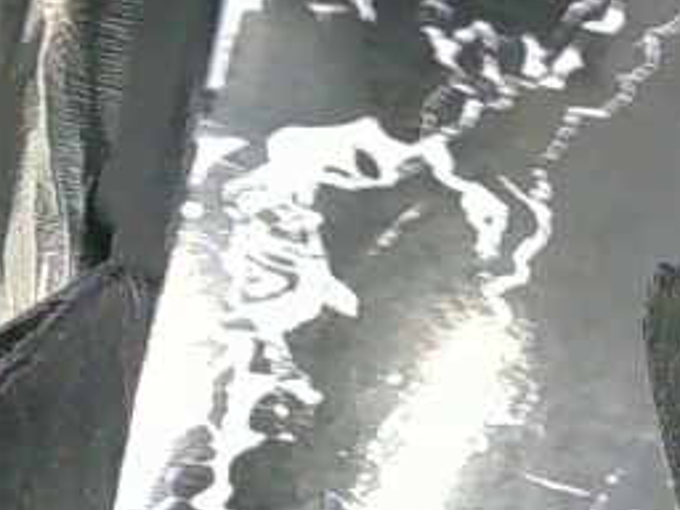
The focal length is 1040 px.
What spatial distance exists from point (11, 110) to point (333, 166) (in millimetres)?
53

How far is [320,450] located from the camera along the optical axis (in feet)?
0.737

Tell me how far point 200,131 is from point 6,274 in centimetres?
3.8

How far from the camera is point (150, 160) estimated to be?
15.2cm

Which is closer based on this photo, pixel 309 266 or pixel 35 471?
pixel 35 471

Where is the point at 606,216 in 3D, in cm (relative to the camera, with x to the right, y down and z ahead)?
(4.8, -0.7, 18.3)

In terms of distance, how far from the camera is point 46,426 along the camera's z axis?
11.4 cm

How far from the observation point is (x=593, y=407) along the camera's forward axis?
21.4 centimetres

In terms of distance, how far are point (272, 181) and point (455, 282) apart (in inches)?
1.57

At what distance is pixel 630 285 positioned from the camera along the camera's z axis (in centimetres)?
19.3

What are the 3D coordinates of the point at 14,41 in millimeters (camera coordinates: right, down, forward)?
(-45, -30, 144)

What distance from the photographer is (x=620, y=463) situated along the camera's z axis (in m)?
0.225

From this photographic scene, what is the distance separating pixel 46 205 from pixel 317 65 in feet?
0.153

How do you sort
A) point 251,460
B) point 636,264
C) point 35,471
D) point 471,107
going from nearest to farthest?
point 35,471 → point 471,107 → point 636,264 → point 251,460

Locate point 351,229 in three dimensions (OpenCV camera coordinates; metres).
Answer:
(0.002, -0.005, 0.186)

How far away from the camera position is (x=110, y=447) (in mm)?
139

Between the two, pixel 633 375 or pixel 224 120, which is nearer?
pixel 224 120

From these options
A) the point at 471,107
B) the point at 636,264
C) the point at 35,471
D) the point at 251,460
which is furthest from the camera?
the point at 251,460

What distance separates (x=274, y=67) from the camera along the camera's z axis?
0.165m

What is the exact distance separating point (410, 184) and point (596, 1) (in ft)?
0.147

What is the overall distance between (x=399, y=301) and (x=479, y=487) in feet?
0.189

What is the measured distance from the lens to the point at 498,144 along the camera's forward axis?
0.174m

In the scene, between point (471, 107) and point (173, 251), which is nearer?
point (471, 107)
